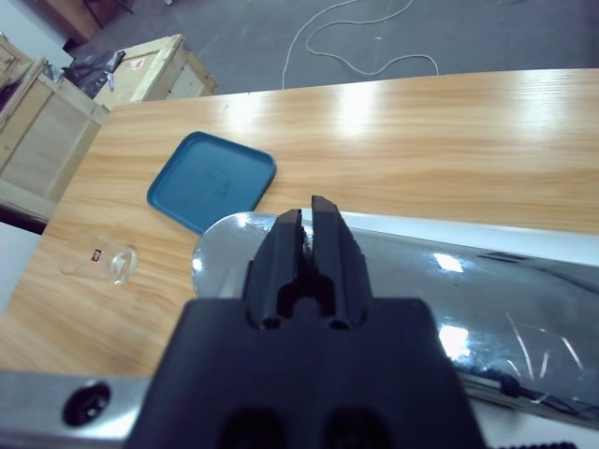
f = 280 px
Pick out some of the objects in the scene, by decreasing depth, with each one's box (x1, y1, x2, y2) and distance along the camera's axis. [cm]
wooden crate: [95, 35, 217, 109], 117.0 cm
wooden crate: [0, 60, 109, 221], 89.0 cm
blue rectangular tray: [147, 132, 276, 234], 45.6 cm
clear glass cup: [59, 230, 138, 284], 43.7 cm

